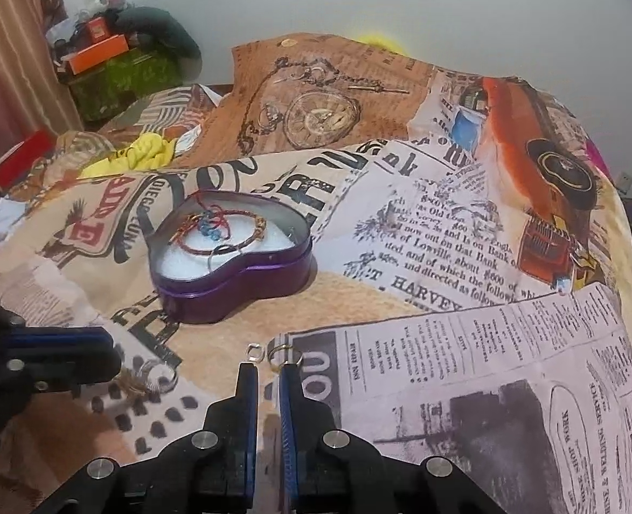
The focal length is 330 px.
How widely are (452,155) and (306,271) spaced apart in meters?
0.261

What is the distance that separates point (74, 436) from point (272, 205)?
187 mm

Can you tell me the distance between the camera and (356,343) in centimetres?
17.9

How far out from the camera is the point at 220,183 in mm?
321

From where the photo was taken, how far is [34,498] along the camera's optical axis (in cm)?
7.9

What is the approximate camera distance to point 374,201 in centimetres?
26.5

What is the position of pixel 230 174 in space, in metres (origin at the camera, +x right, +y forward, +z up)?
(-0.085, 0.329, 0.087)

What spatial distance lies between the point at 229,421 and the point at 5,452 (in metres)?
0.143

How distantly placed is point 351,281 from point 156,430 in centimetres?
14.3

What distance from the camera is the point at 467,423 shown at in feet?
0.458

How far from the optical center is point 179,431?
0.420 ft

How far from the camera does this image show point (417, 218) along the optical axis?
25.1 centimetres

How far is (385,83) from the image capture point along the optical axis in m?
0.513

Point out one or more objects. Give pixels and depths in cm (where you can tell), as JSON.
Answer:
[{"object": "heart-shaped tin", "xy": [272, 274], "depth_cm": 19.2}, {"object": "bedspread", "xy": [433, 217], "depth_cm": 25.0}, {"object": "thin gold ring", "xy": [284, 353]}, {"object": "tiny square silver link", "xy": [253, 351], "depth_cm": 17.4}]

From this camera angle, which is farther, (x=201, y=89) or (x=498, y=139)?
(x=201, y=89)

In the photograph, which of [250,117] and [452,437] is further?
[250,117]

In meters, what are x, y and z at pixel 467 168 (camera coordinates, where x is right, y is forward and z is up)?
(0.179, 0.350, 0.105)
